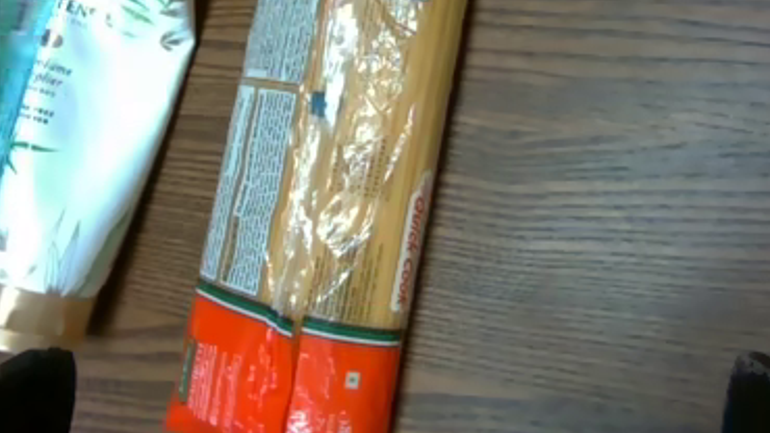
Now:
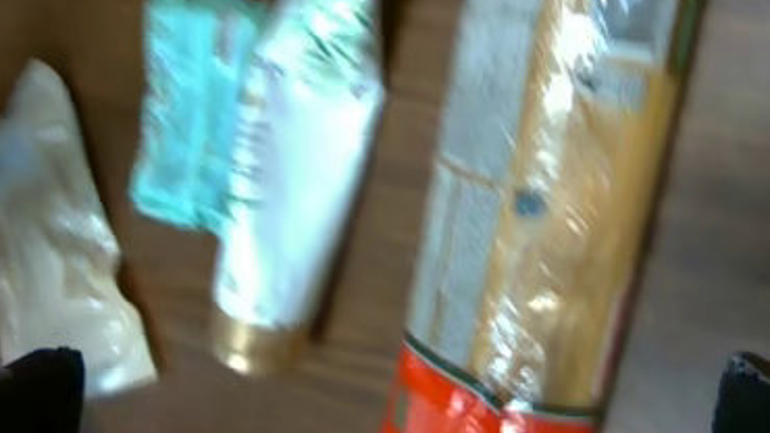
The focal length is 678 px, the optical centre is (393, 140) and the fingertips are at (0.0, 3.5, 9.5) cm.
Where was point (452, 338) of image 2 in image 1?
[245, 264]
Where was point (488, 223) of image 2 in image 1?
[285, 129]
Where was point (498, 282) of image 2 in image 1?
[293, 188]
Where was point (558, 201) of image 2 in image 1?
[352, 91]
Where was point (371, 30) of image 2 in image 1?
out of view
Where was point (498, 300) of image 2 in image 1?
[293, 208]
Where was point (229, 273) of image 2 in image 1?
out of view
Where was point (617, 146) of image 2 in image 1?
[408, 33]
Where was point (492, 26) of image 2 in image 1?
out of view
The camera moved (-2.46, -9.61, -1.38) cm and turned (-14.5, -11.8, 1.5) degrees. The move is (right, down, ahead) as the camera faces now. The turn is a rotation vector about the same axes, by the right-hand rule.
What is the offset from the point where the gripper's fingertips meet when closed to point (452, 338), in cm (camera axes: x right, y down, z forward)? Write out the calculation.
Match in image 1: (245, 264)
Lens distortion: small
With the camera's turn undone = (245, 264) rotated by (14.5, 11.8, -1.5) degrees = (390, 91)
Disparity in y = 91 - 338 = -247 px
Pixels from centre = 91 - 140 = -49 px
Depth = (focal length × move down - pixels from centre × move ahead) / disparity = (678 × (-9.61) - (-49) × (-1.38)) / (-247) = (-6515.58 - 67.62) / (-247) = -6583.2 / (-247) = 26.7 cm
Right of the camera = (x - centre x) × depth / focal length = (452 - 393) × 26.7 / 678 = 2.3 cm
Down from the camera = (y - centre y) × depth / focal length = (338 - 140) × 26.7 / 678 = 7.8 cm
From the fingertips = (right, down, depth) - fingertips = (2.3, 7.8, 26.7) - (0.0, 3.5, 9.5) = (2.3, 4.3, 17.2) cm
Would the fingertips close on that exact spot? no
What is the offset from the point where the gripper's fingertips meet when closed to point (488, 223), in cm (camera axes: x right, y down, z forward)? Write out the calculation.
Match in image 1: (285, 129)
Lens distortion: small
With the camera's turn undone = (285, 129) rotated by (14.5, 11.8, -1.5) degrees = (422, -45)
Disparity in y = -45 - 223 = -268 px
Pixels from centre = -45 - 140 = -185 px
Depth = (focal length × move down - pixels from centre × move ahead) / disparity = (678 × (-9.61) - (-185) × (-1.38)) / (-268) = (-6515.58 - 255.3) / (-268) = -6770.88 / (-268) = 25.3 cm
Right of the camera = (x - centre x) × depth / focal length = (488 - 393) × 25.3 / 678 = 3.5 cm
Down from the camera = (y - centre y) × depth / focal length = (223 - 140) × 25.3 / 678 = 3.1 cm
From the fingertips = (right, down, depth) - fingertips = (3.5, 3.1, 25.3) - (0.0, 3.5, 9.5) = (3.5, -0.4, 15.8) cm
Would the fingertips close on that exact spot? no
